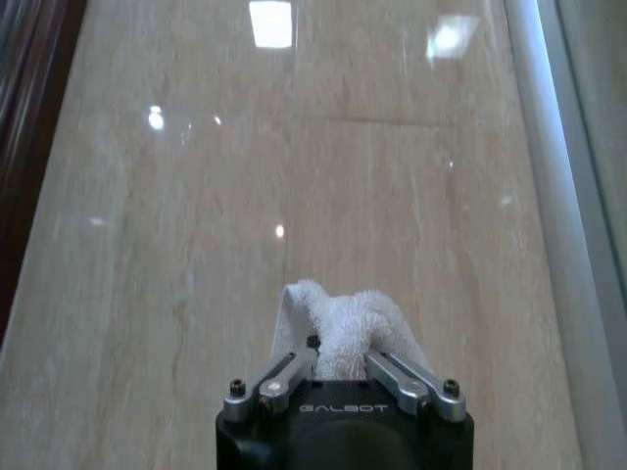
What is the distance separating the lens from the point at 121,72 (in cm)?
36.8

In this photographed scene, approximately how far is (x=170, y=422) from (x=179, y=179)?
0.18 m

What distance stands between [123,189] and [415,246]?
30.0 centimetres

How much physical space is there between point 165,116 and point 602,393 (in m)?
0.45

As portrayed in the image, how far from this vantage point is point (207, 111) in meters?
0.36

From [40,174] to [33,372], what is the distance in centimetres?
14.0

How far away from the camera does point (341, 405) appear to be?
0.409 feet

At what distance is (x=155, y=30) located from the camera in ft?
1.28

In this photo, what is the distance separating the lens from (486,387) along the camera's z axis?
0.912ft

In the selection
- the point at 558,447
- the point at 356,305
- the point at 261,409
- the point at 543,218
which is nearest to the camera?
the point at 261,409

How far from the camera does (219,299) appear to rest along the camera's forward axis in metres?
0.30

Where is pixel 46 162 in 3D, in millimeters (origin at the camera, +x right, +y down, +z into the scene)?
(-266, -56, 314)

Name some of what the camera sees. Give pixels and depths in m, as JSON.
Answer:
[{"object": "white towel", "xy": [338, 324], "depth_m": 0.169}]

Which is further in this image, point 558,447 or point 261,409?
point 558,447

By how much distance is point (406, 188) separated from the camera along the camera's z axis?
1.090 ft

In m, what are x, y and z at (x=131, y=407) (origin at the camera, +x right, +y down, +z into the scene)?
(-0.157, 0.109, 0.272)

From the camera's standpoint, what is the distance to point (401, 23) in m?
0.40

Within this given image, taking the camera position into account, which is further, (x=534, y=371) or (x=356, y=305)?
(x=534, y=371)
